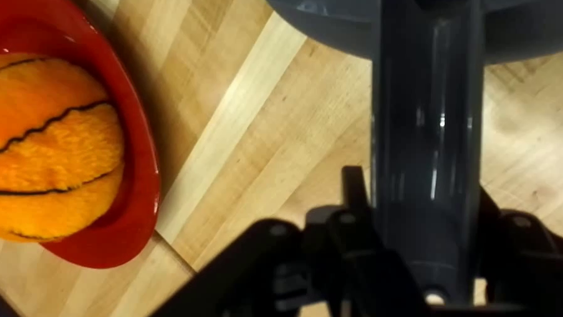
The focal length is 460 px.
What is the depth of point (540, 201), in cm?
23.8
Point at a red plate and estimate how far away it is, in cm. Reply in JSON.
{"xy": [11, 16], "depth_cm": 36.2}
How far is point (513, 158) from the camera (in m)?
0.237
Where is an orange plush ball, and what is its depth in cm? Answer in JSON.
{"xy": [25, 136], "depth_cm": 29.0}
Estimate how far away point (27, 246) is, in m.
0.511
